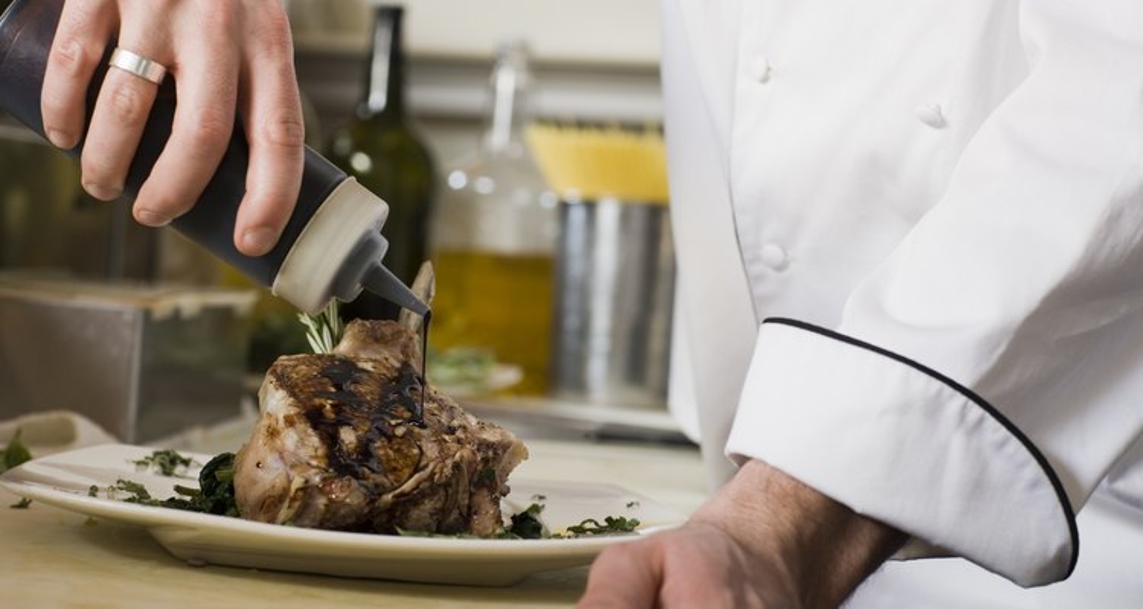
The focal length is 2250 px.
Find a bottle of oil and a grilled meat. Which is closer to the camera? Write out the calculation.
Bottle of oil: pixel (497, 239), depth ~ 205.3 cm
Grilled meat: pixel (372, 445), depth ~ 91.3 cm
Comparison: 91.3 < 205.3
Answer: grilled meat
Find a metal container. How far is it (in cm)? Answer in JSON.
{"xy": [613, 303], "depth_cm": 184.3}
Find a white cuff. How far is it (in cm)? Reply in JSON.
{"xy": [904, 449], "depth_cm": 85.9}
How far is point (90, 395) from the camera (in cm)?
131.3
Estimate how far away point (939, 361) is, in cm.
87.0
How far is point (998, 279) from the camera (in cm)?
88.9
